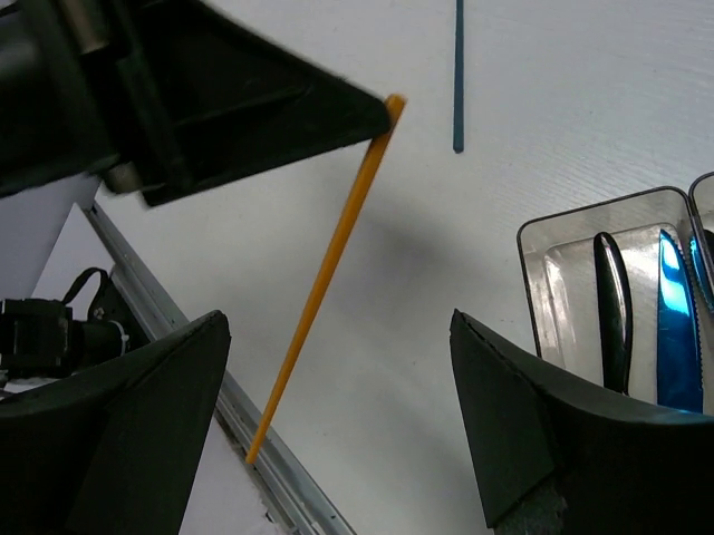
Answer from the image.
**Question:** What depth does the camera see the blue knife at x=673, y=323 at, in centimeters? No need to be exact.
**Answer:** 24 cm

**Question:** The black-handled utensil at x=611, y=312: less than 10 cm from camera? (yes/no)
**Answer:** no

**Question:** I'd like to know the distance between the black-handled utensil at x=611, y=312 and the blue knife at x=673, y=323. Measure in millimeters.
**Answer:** 30 mm

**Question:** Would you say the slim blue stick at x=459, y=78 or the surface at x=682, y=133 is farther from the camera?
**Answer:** the slim blue stick at x=459, y=78

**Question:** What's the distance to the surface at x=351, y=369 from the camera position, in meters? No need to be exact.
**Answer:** 0.36 m

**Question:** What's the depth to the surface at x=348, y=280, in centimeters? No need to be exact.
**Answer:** 37 cm

